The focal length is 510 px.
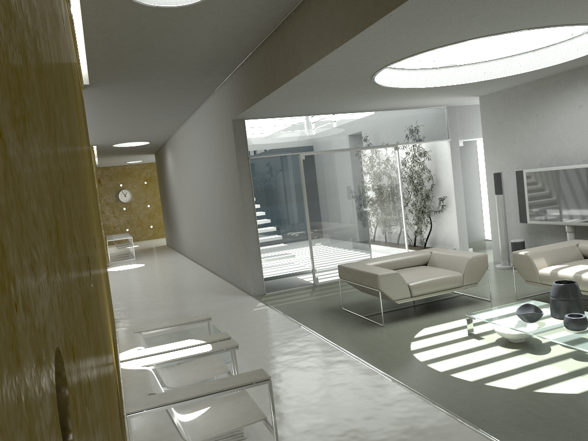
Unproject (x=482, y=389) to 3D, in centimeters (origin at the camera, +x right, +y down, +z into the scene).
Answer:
(137, 122, 369)

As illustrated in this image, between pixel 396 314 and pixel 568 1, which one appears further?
pixel 396 314

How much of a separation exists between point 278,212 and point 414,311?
2848mm

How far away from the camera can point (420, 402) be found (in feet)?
11.8

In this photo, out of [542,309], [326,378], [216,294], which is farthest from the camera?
[216,294]

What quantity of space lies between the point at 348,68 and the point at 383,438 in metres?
3.39

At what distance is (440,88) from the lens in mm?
6938

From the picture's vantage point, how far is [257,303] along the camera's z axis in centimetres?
731

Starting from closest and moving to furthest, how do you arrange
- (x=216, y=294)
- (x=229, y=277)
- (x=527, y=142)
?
(x=527, y=142) < (x=216, y=294) < (x=229, y=277)

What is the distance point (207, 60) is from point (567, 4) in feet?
13.4

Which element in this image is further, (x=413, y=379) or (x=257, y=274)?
(x=257, y=274)

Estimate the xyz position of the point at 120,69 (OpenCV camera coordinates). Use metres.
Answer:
(-2.17, -1.89, 6.37)

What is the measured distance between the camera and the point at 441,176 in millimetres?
9369

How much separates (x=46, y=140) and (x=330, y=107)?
7127 millimetres

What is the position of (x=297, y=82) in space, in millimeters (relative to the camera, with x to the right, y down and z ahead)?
(34, -1466, 5407)

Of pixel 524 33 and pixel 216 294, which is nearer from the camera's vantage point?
pixel 524 33

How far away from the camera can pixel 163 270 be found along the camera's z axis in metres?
11.9

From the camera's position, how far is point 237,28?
5.28 meters

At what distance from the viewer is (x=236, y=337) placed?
225 inches

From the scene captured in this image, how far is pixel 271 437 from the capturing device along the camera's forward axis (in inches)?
131

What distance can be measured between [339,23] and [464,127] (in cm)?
573

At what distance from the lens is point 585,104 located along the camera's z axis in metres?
6.47

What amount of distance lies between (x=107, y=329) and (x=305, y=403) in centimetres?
194
